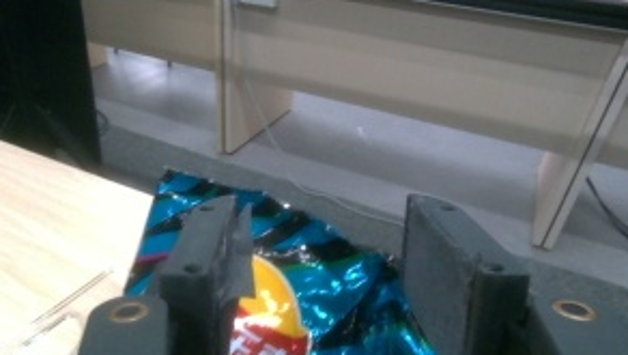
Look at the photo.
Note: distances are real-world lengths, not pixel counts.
Next, the distance between point 491,149 and point 429,315.
Answer: Around 218 cm, point to point.
What's the camera depth reading for point 603,89?
Answer: Point 603,89 sits about 128 cm away.
Please tell me the depth of point 491,149 as seen from the camera.
Answer: It's 213 cm away.
Of point 263,293 and point 18,18, which one is farther from the camera?
Answer: Probably point 18,18.
Quick one: depth of point 622,65?
Answer: It's roughly 123 cm from the lens.
Distance between point 263,293 and point 622,65 please
Answer: roughly 137 cm
Given point 429,315 and point 551,67, return the one closer to the camera.
Answer: Point 429,315 is closer to the camera.
